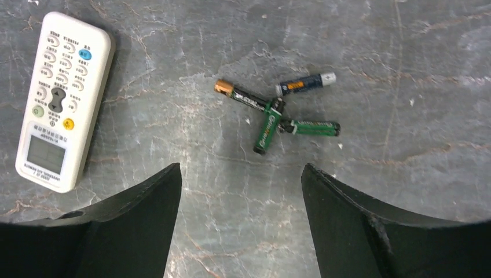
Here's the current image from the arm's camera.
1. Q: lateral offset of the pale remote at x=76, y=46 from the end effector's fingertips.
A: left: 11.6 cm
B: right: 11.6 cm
A
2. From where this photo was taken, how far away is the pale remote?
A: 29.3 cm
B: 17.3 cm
B
